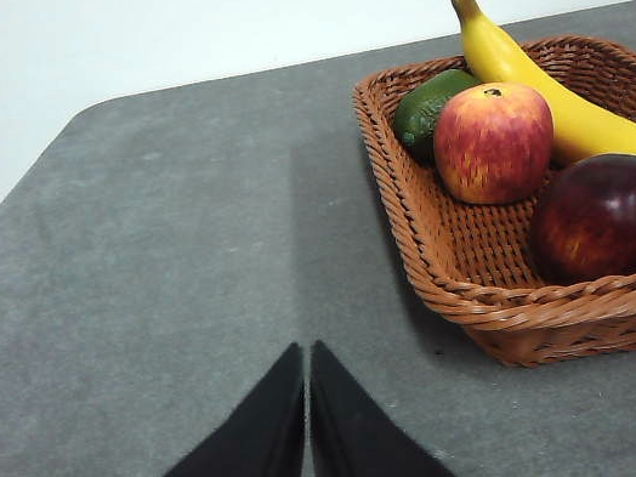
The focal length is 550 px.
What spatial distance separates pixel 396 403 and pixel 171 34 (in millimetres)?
567

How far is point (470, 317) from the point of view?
20.8cm

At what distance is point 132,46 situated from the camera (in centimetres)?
67.0

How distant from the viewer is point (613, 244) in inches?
9.41

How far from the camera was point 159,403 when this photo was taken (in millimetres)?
273

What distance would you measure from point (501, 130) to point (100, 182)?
0.352 metres

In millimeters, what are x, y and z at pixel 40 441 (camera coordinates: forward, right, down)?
(265, -133, 97)

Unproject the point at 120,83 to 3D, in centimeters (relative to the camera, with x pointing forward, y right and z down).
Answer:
(69.2, -25.0, -19.7)

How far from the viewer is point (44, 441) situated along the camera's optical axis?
26.5cm

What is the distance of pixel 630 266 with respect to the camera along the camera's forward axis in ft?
0.801

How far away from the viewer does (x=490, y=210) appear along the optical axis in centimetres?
34.4

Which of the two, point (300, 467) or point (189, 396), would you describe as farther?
point (189, 396)

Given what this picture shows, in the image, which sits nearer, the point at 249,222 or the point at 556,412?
the point at 556,412

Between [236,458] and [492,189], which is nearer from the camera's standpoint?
[236,458]

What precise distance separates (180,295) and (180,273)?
2.3 centimetres

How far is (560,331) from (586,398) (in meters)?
0.037

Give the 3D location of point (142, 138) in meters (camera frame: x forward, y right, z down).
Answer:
(0.572, -0.183, -0.104)

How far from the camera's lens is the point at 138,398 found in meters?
0.278

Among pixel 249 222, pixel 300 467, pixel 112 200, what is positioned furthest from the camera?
pixel 112 200

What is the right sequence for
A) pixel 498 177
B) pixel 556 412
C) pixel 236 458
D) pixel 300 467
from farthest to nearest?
pixel 498 177
pixel 556 412
pixel 300 467
pixel 236 458

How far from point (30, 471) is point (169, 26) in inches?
21.57

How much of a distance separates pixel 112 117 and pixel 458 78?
0.434m

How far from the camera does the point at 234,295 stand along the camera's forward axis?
1.090 feet
